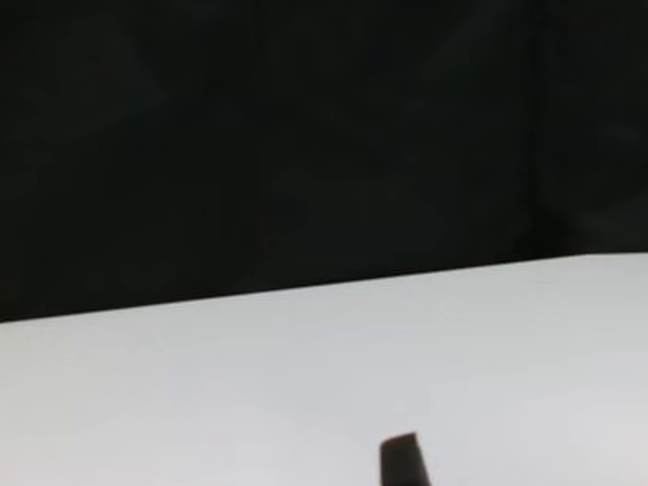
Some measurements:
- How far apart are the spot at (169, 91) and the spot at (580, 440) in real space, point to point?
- 27.7 centimetres
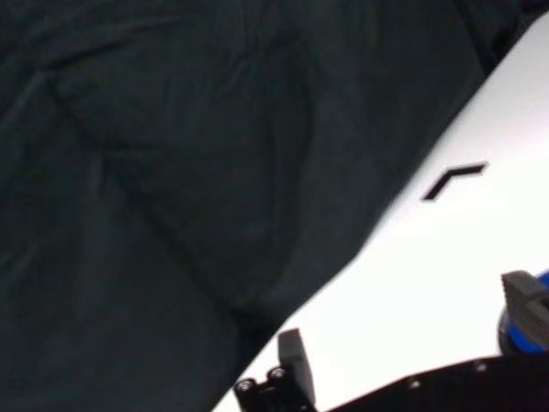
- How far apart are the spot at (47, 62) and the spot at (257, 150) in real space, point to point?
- 15.1 centimetres
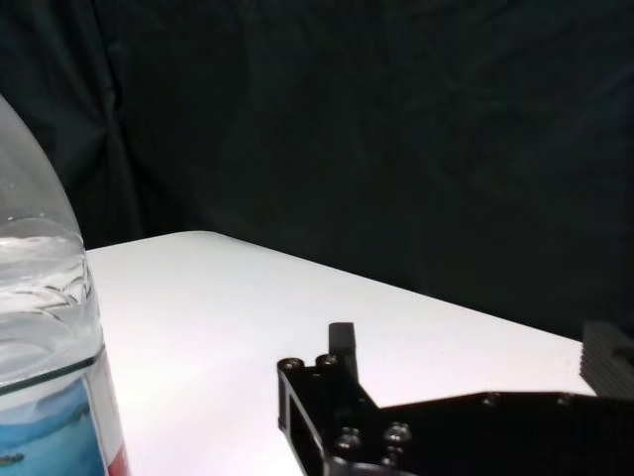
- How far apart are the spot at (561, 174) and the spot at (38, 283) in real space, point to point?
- 35.7 centimetres
